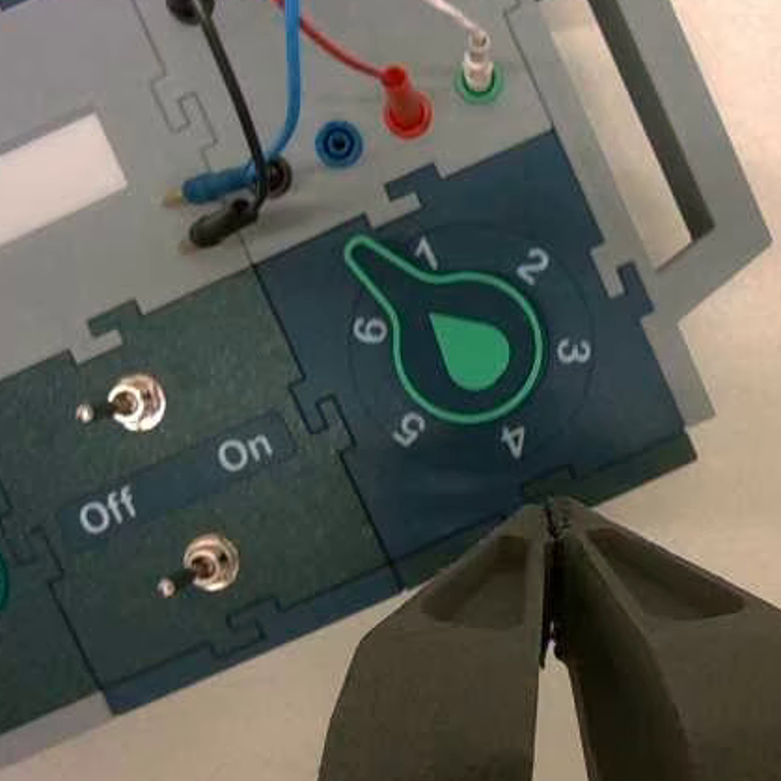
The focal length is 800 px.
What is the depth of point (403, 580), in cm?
24.1
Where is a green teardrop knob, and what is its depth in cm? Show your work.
Location: (470, 345)
Opposite edges: (390, 343), (516, 287)
Apparent size = √((516 − 390)² + (343 − 287)²) = 138 px
True size ≈ 3.8 cm
Depth = focal length × true size ÷ apparent size = 800 × 3.8 ÷ 138 = 22.0 cm
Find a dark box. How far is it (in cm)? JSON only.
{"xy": [280, 334], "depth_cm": 23.6}
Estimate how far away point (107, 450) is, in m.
0.24
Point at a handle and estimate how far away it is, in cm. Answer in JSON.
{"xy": [653, 110], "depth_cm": 24.3}
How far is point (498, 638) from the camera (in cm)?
8.3
